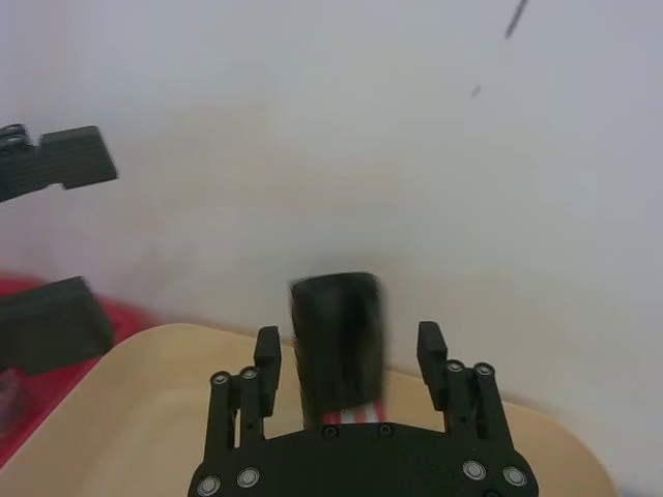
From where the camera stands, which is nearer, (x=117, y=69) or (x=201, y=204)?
(x=117, y=69)

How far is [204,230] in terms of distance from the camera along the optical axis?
0.936ft

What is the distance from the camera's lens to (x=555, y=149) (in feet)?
0.568

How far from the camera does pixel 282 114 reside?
210mm

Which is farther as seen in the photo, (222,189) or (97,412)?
(97,412)

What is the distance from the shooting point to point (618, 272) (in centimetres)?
20.1

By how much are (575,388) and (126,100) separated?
13.24 inches

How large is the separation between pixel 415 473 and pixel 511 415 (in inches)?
8.58

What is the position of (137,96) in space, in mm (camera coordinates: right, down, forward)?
(-113, -88, 233)

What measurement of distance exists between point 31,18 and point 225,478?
0.870 feet

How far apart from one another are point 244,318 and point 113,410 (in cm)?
12.0

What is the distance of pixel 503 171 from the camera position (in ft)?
0.612

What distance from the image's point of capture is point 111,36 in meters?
0.214

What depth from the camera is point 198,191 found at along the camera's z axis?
26.4 centimetres

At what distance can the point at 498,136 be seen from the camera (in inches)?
6.96

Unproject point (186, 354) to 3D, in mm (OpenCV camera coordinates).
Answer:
(-121, 88, 335)

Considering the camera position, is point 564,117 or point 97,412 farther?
point 97,412
